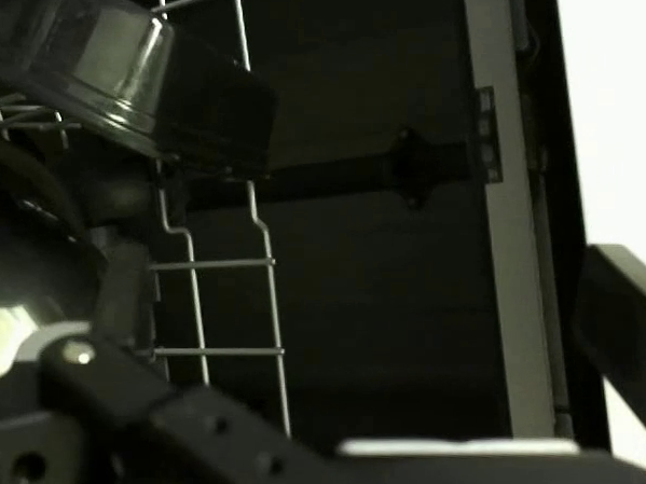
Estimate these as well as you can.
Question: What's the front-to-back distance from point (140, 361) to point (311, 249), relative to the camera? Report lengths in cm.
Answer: 35.7 cm.

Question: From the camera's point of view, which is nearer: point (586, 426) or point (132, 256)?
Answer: Point (132, 256).

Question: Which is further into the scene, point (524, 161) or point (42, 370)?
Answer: Point (524, 161).

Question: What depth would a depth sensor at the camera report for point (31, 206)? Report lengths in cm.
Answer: 34.8 cm.

